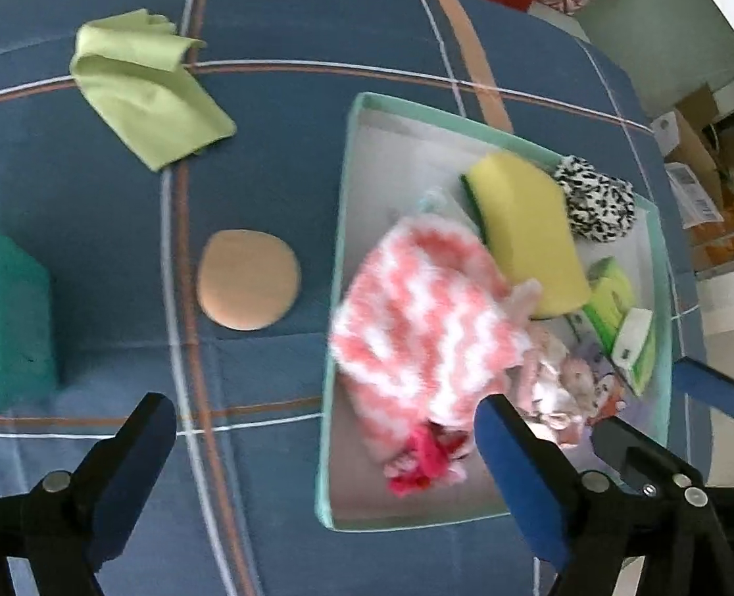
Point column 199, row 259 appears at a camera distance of 19 centimetres.
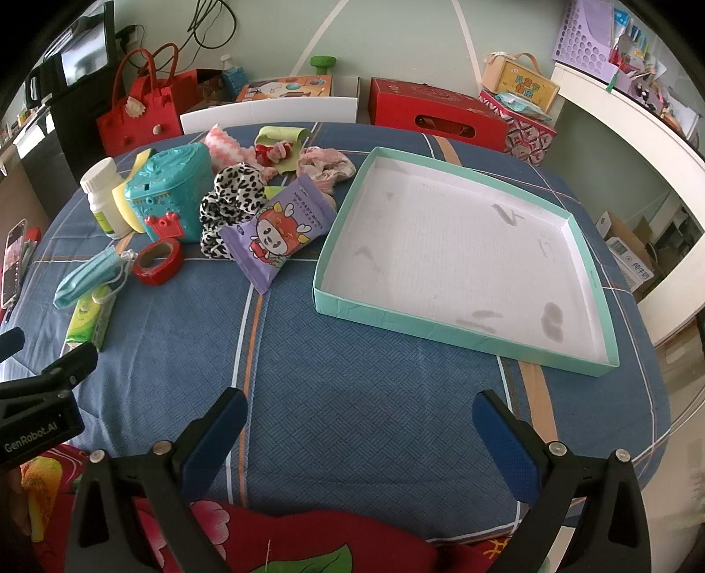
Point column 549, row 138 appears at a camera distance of 51 centimetres.
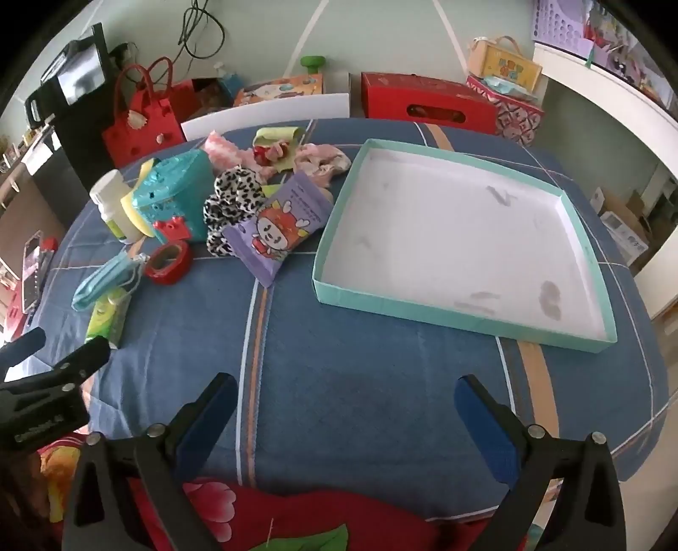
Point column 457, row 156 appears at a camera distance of 28 centimetres.
